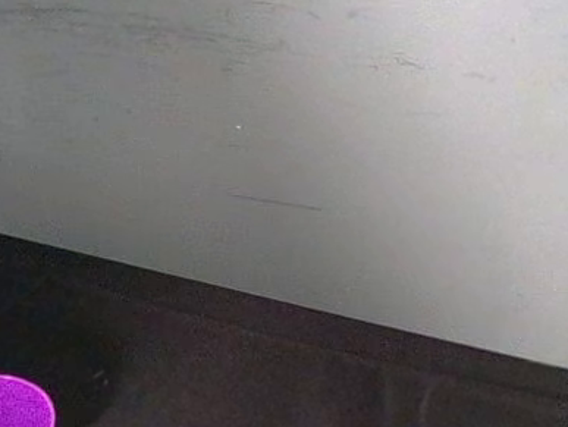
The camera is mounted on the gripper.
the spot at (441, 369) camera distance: 358 millimeters
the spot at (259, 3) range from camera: 659 millimeters
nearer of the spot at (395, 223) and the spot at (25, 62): the spot at (395, 223)
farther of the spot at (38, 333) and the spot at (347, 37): the spot at (347, 37)
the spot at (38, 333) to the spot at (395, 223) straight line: 442 millimeters
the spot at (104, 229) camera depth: 860 millimeters
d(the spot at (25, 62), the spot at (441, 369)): 706 millimeters
